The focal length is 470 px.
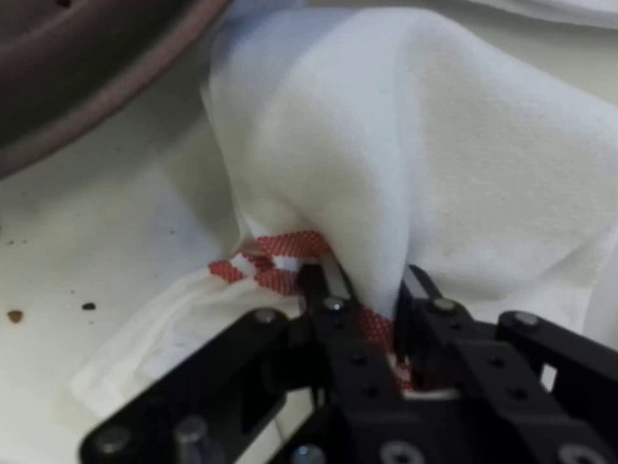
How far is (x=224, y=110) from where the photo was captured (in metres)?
0.146

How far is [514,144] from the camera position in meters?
0.151

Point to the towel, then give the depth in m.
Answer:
(329,129), 0.136 m

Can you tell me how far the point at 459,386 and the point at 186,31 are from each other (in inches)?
4.06

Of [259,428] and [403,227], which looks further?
[403,227]

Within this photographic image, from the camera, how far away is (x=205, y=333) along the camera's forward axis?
0.168 m

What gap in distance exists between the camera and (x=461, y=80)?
0.479 feet

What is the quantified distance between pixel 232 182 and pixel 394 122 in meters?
0.056

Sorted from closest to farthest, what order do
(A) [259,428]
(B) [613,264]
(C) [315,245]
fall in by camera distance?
(A) [259,428] < (C) [315,245] < (B) [613,264]

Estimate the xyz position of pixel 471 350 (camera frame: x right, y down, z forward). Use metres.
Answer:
(0.035, 0.026, 0.107)

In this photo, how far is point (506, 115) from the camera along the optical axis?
0.487ft

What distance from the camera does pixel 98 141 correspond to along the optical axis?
0.161 metres

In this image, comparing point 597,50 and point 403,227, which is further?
point 597,50

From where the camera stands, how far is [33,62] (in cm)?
15.1

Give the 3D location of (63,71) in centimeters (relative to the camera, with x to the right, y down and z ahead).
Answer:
(-7.9, -5.2, 14.7)

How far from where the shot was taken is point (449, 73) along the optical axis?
14.6 centimetres

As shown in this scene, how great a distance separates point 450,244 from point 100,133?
0.126 metres

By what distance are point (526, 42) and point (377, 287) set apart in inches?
4.02
